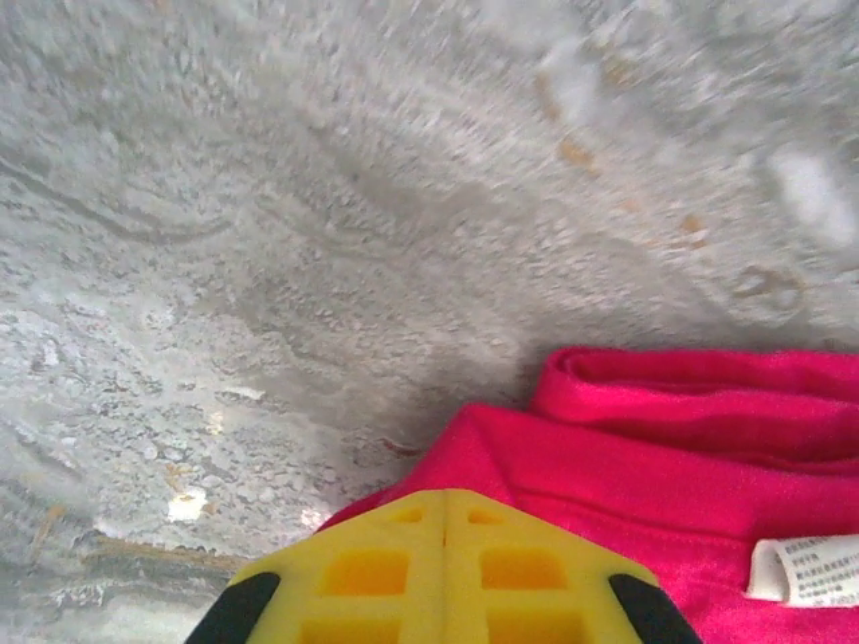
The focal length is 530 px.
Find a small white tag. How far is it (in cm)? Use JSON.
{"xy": [807, 572], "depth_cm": 11.2}
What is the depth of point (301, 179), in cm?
11.1
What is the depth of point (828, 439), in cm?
12.7
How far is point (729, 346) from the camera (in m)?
0.14
